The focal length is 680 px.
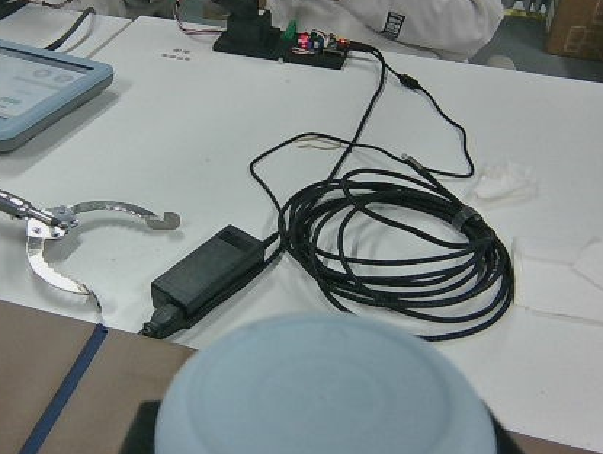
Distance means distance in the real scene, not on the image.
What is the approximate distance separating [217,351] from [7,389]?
0.345m

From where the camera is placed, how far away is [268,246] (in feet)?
2.120

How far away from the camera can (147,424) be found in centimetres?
14.1

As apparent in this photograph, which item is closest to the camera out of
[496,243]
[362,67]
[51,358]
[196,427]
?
[196,427]

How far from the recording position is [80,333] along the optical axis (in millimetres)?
467

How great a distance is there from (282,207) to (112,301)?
0.690 feet

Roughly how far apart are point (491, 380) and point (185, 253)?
29.5 cm

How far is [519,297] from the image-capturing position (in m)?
0.633

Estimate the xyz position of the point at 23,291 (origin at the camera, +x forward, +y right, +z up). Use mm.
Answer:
(595, -248, -58)

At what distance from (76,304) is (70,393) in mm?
169

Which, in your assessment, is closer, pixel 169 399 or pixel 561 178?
pixel 169 399

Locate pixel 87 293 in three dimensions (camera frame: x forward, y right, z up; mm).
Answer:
(588, -188, -58)

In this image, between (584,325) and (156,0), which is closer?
(584,325)

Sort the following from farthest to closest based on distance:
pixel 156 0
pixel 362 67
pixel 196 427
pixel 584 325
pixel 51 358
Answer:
pixel 156 0 > pixel 362 67 > pixel 584 325 > pixel 51 358 > pixel 196 427

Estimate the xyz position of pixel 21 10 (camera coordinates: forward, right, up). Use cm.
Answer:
(106.8, -46.0, 35.4)

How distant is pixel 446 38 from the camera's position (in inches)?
46.72

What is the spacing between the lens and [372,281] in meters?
0.618

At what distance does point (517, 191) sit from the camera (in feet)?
2.481

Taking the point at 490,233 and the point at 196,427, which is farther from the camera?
the point at 490,233

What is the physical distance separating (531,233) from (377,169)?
6.96 inches

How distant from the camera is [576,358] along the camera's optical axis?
1.910 feet

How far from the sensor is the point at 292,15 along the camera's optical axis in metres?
1.200

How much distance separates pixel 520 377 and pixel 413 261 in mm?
131
